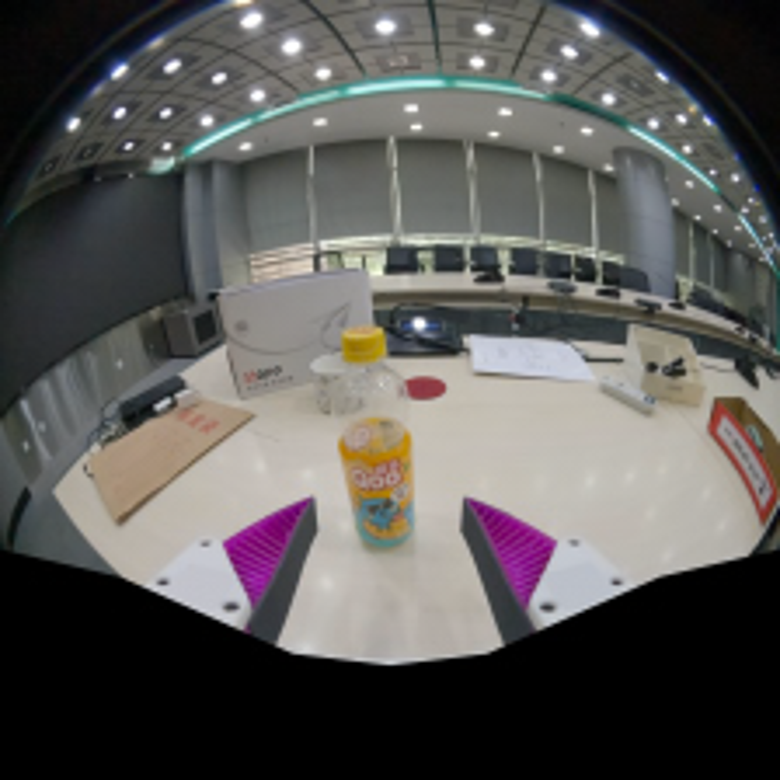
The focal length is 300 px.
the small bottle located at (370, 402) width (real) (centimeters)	5
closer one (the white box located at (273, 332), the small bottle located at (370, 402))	small bottle
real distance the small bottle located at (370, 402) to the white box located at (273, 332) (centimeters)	43
